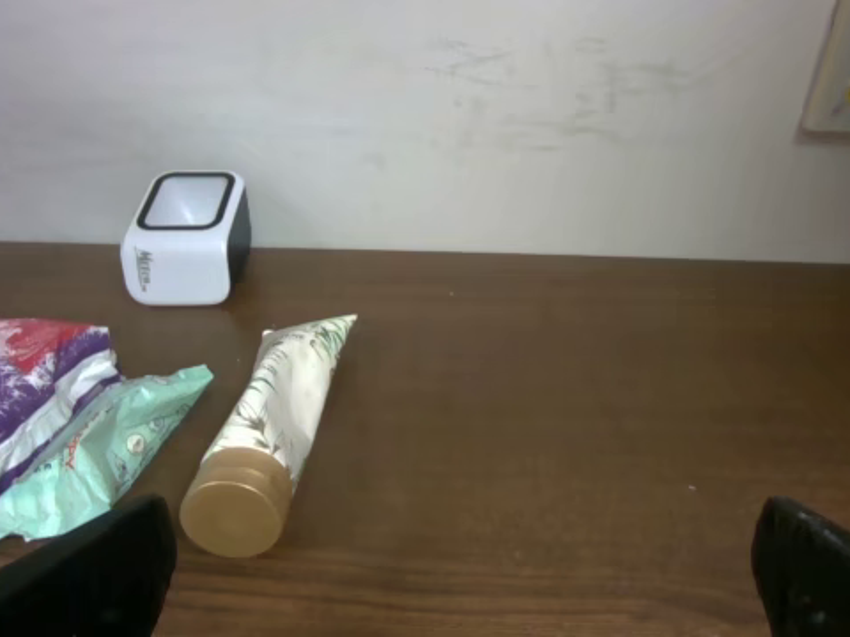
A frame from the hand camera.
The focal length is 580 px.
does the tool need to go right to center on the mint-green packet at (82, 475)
No.
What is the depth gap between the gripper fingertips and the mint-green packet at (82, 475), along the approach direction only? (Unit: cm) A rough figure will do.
It's 15 cm.
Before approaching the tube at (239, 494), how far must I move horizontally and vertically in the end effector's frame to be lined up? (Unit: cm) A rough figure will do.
It's 10 cm to the left and 12 cm down in the gripper's frame.
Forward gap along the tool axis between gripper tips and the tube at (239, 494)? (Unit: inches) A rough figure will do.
Approx. 5 in.
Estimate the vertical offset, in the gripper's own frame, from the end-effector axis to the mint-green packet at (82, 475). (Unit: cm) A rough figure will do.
Move 12 cm down.
